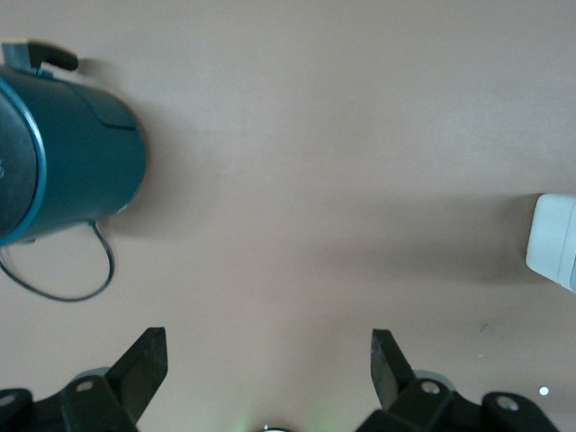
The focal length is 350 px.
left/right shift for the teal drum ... left: 25.1 cm
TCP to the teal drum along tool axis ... 26.1 cm
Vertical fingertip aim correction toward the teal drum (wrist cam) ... up
